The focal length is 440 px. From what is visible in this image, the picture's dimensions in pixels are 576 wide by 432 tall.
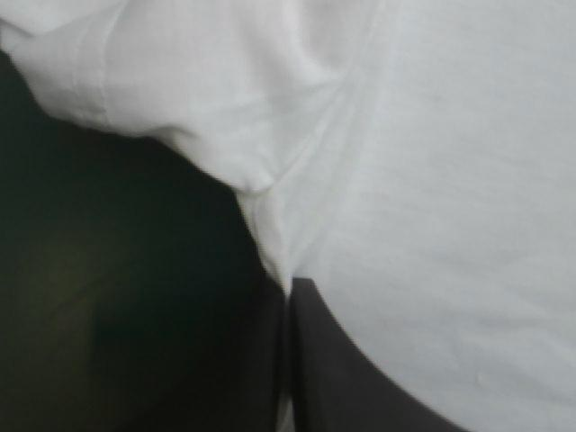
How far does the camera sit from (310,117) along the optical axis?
12.8cm

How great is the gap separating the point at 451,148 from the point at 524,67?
0.107 ft

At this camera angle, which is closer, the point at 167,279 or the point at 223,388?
the point at 223,388

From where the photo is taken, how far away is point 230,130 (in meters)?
0.12

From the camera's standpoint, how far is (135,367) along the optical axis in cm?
12.3

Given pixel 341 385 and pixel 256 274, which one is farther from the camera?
pixel 256 274

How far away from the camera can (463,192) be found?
132mm

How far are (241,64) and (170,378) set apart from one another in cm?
9.0

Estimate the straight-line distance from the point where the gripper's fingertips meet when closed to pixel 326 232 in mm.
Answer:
24

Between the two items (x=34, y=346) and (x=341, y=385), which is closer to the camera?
(x=341, y=385)

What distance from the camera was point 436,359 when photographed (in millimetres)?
129

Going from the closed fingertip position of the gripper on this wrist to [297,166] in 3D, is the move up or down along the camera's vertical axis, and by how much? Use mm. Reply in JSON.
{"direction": "up", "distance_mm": 39}

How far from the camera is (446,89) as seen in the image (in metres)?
0.13

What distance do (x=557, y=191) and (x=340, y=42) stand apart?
0.08 m

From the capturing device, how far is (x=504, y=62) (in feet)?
0.44

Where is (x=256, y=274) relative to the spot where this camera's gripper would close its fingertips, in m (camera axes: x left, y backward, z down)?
(0.010, -0.005, -0.009)

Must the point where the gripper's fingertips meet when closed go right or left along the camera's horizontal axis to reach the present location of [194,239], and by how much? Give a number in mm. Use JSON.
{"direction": "left", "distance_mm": 27}

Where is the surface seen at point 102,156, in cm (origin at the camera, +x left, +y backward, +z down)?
(5.0, -12.3, -1.0)

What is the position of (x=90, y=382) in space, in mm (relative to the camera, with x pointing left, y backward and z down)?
(53, -123, 52)

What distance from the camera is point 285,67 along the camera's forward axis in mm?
126

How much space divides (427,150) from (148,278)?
0.288 feet

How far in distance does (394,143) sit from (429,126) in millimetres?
12

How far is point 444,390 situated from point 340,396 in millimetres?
78

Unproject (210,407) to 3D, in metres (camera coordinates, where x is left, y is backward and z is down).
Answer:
(0.011, -0.064, 0.030)

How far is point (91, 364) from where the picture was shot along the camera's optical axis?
0.403ft
